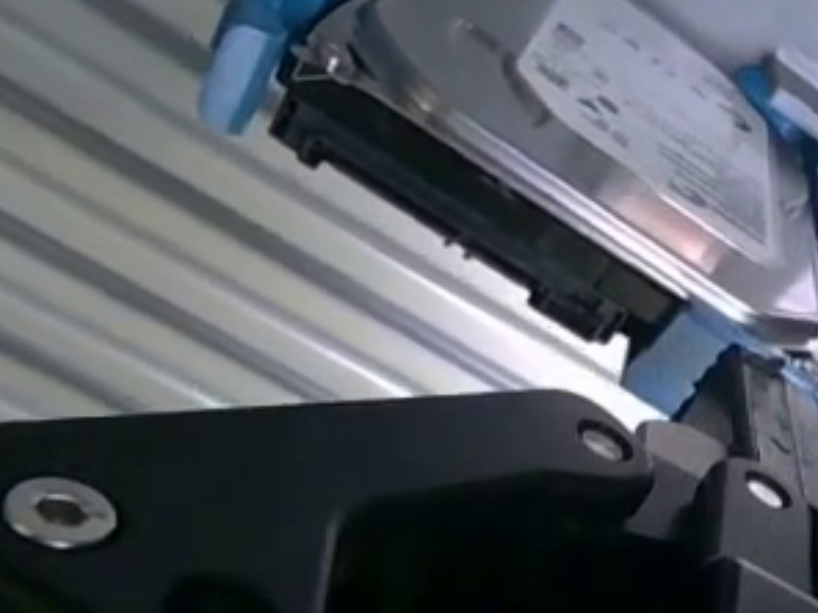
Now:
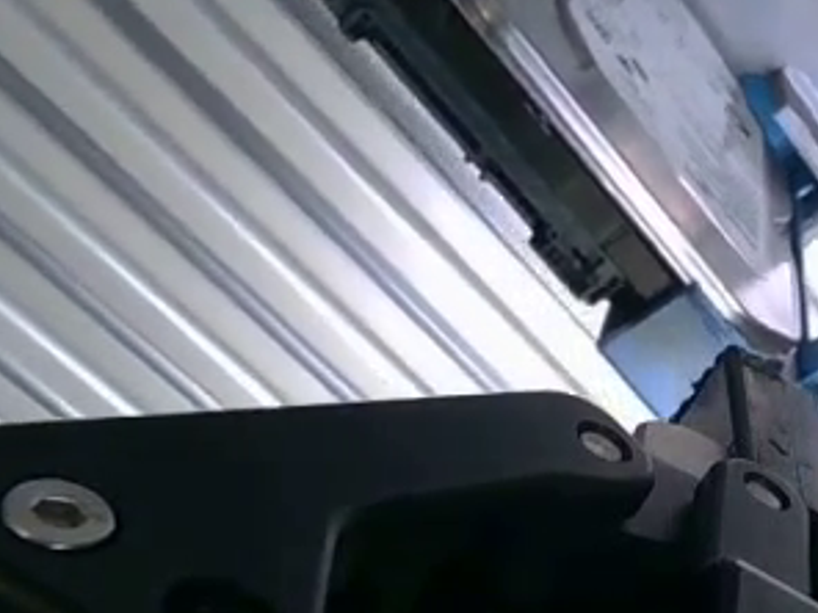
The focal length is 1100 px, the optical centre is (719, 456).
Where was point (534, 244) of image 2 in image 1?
[533, 303]
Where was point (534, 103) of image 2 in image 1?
[490, 174]
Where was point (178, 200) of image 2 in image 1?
[266, 340]
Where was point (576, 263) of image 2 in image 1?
[578, 309]
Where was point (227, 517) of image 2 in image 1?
on the gripper
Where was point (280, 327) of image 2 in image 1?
hidden
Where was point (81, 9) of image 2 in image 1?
[138, 196]
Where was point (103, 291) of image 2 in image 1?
hidden
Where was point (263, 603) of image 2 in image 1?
on the gripper
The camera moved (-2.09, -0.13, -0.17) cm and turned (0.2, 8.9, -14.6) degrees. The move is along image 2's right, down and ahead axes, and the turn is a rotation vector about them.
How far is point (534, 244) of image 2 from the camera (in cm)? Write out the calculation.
In image 1: (533, 303)
Lens distortion: small
Without the rotation = (533, 303) rotated by (-0.2, -8.9, 14.6) degrees = (400, 236)
Parallax in x = 400 - 534 = -134 px
Pixels from centre = 400 - 719 = -319 px
Depth = (focal length × move right - pixels from centre × move ahead) / parallax = (1100 × (-2.09) - (-319) × (-0.17)) / (-134) = (-2299 - 54.23) / (-134) = -2353.23 / (-134) = 17.6 cm
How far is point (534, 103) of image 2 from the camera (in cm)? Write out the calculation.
In image 1: (490, 174)
Lens distortion: small
Without the rotation = (490, 174) rotated by (-0.2, -8.9, 14.6) degrees = (390, 94)
Parallax in x = 390 - 534 = -144 px
Pixels from centre = 390 - 719 = -329 px
Depth = (focal length × move right - pixels from centre × move ahead) / parallax = (1100 × (-2.09) - (-329) × (-0.17)) / (-144) = (-2299 - 55.93) / (-144) = -2354.93 / (-144) = 16.4 cm
